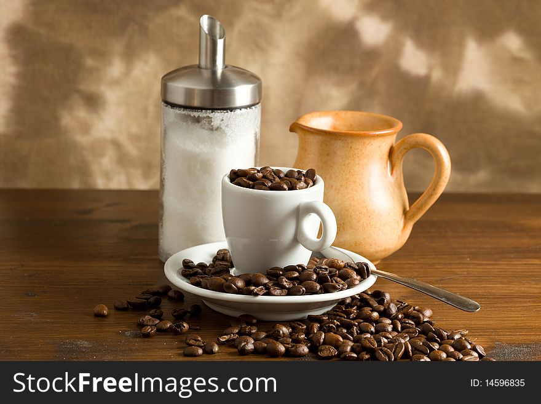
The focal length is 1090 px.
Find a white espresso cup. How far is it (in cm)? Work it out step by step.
Position in the image: (275, 225)
Opposite edges: (224, 227), (335, 221)
Size in the image = √((335 - 224)² + (227 - 221)²) = 111 px
Real size ≈ 6.5 cm
Depth = focal length · real size / size in the image = 1090 · 6.5 / 111 = 63.8 cm
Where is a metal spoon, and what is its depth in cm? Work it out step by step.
Position in the image: (411, 283)
Opposite edges: (315, 253), (479, 308)
Size in the image = √((479 - 315)² + (308 - 253)²) = 173 px
Real size ≈ 10.1 cm
Depth = focal length · real size / size in the image = 1090 · 10.1 / 173 = 63.6 cm
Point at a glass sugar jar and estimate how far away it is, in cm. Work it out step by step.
Position in the image: (205, 141)
Opposite edges: (184, 248), (219, 23)
Size in the image = √((219 - 184)² + (248 - 23)²) = 228 px
Real size ≈ 14.7 cm
Depth = focal length · real size / size in the image = 1090 · 14.7 / 228 = 70.3 cm
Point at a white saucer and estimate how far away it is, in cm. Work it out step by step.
Position in the image: (258, 302)
Opposite edges: (166, 276), (369, 287)
Size in the image = √((369 - 166)² + (287 - 276)²) = 203 px
Real size ≈ 11.6 cm
Depth = focal length · real size / size in the image = 1090 · 11.6 / 203 = 62.3 cm
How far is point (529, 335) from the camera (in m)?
0.622
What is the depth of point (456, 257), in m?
0.754
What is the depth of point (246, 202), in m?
0.634
